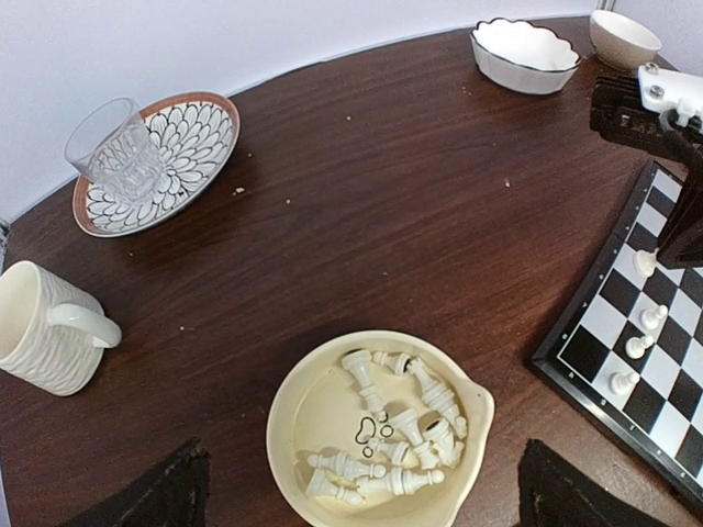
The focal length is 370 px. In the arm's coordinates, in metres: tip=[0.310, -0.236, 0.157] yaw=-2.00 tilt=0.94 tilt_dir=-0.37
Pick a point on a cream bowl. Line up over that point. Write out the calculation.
Cream bowl: pixel (288, 410)
Spot straight below the gripper: (380, 465)
Error right in the image ≈ -0.058 m
Error up in the image ≈ 0.033 m
Image right, in the arm's axes = (cos(yaw), sin(yaw)) = (cos(-2.00), sin(-2.00)) = (-0.416, -0.909)
Image up, in the arm's axes = (-sin(yaw), cos(yaw)) = (0.909, -0.416)
Move = error right × image right + error up × image up = -0.058 × (-0.416, -0.909) + 0.033 × (0.909, -0.416) = (0.054, 0.039) m
New position = tip + move = (0.310, -0.236) + (0.054, 0.039) = (0.364, -0.197) m
Length of the move = √(0.054² + 0.039²) = 0.067 m
Already lined up (within 0.02 m)? 0.067 ≥ 0.02, so no
